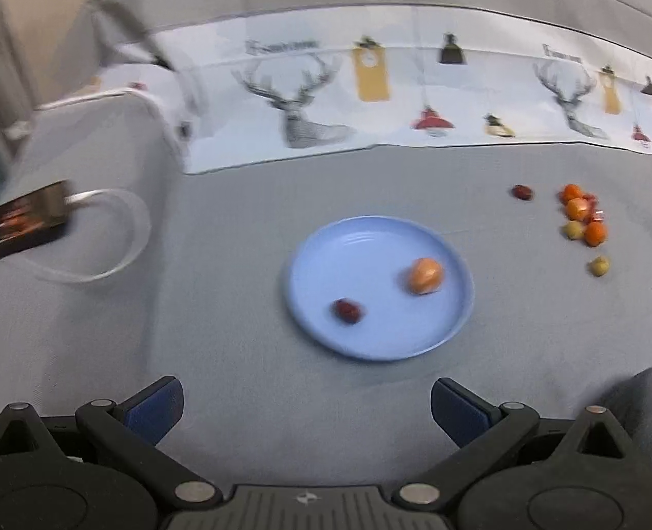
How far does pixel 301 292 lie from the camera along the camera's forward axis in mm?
403

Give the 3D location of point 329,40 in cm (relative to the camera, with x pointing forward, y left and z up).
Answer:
(61.2, -1.1, 41.0)

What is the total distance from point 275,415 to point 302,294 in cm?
13.1

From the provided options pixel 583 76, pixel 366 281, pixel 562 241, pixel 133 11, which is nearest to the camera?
pixel 366 281

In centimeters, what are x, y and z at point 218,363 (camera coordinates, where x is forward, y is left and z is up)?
(36.2, 10.7, -9.8)

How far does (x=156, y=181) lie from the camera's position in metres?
0.450

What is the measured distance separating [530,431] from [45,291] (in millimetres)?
320

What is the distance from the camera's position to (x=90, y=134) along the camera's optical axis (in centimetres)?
37.6

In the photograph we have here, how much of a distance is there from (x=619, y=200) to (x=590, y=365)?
373 mm

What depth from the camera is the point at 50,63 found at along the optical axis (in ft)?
1.821

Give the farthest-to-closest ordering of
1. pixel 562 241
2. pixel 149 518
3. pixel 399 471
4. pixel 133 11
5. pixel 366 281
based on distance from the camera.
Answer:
1. pixel 133 11
2. pixel 562 241
3. pixel 366 281
4. pixel 399 471
5. pixel 149 518

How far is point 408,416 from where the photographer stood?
32.3 centimetres

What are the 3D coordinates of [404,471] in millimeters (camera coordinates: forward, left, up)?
(290, -70, -177)

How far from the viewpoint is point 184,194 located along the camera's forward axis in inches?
21.41

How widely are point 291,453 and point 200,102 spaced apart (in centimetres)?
57.4

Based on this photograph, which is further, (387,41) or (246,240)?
(387,41)

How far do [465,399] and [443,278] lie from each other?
0.317 meters

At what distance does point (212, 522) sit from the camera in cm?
4.9

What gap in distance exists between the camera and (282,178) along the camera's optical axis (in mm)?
565

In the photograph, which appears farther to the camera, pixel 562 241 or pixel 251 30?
pixel 251 30

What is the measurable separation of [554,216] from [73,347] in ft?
2.017

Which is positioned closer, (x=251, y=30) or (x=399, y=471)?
(x=399, y=471)

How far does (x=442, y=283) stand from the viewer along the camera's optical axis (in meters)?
0.412
